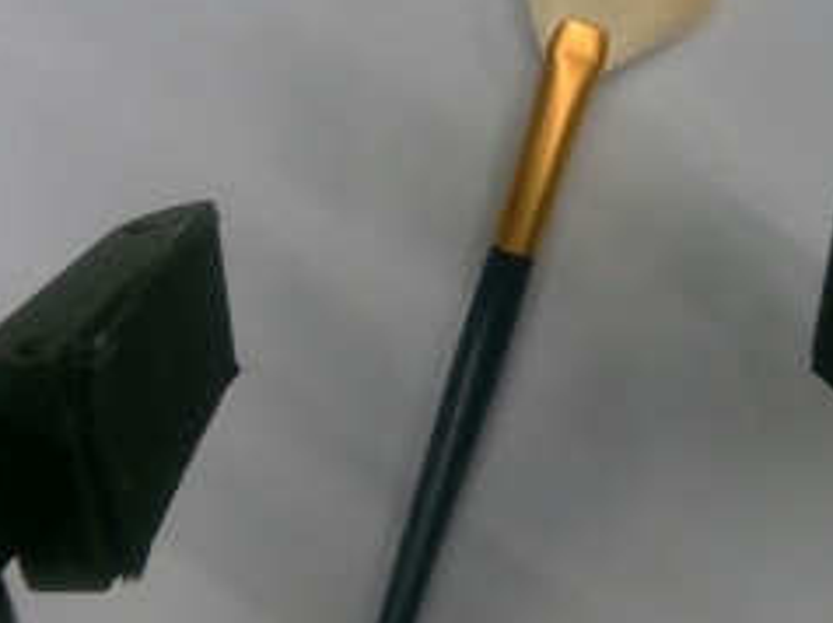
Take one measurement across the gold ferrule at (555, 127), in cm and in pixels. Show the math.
True span ≈ 3.5 cm
Opposite edges: (520, 252), (585, 23)
Span in pixels = √((585 − 520)² + (252 − 23)²) = 238 px
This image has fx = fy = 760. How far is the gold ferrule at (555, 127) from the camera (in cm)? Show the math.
Depth = focal length × true span ÷ span in pixels = 760 × 3.5 ÷ 238 = 11.2 cm
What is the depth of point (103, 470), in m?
0.07
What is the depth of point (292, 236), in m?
0.13
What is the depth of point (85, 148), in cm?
12.9
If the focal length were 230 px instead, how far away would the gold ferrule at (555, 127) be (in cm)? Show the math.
Depth = focal length × true span ÷ span in pixels = 230 × 3.5 ÷ 238 = 3.4 cm
